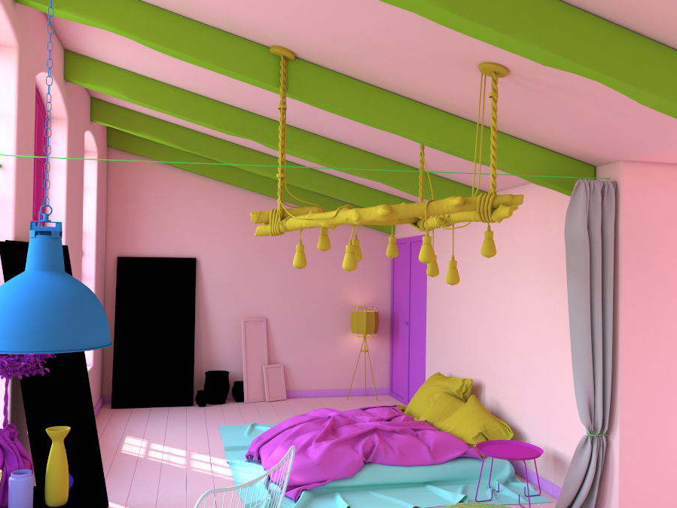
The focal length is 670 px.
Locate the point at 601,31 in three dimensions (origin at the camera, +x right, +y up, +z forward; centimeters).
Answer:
(129, 109, 327)

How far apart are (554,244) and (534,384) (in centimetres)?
139

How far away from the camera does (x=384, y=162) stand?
721cm

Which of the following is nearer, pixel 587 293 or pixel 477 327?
pixel 587 293

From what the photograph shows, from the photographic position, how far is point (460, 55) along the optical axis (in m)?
4.16

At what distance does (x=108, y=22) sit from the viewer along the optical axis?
4704mm

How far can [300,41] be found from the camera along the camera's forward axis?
466cm

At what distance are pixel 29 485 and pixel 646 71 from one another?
367 centimetres

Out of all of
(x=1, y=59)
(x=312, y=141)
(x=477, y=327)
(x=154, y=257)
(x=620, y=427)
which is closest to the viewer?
(x=1, y=59)

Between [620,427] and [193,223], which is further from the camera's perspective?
[193,223]

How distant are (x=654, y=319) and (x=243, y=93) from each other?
4107 millimetres

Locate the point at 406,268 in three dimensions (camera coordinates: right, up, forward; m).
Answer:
(1.05, -0.22, 10.30)

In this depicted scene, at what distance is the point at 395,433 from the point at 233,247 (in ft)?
16.0

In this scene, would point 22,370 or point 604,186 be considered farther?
point 604,186

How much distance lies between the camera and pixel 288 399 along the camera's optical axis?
1053cm

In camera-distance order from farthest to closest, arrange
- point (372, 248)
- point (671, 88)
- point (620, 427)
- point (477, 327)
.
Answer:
point (372, 248) → point (477, 327) → point (620, 427) → point (671, 88)

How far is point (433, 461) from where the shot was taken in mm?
6341

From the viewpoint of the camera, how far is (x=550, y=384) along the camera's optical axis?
6141 mm

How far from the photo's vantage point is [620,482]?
16.9ft

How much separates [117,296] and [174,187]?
6.08 feet

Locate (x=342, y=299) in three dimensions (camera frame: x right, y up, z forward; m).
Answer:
(0.06, -0.74, 10.87)

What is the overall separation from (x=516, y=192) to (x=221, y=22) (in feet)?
11.7

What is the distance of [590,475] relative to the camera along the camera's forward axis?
5241 mm
